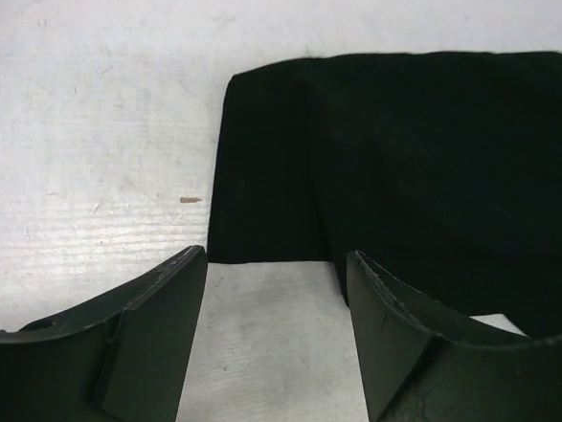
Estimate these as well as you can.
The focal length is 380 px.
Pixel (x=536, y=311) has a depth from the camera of 0.273m.
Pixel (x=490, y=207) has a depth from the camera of 0.267m.
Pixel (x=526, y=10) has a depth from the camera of 0.317m.
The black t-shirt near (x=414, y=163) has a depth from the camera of 0.256m.
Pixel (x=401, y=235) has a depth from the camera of 0.251m.
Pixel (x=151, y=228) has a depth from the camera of 0.224m.
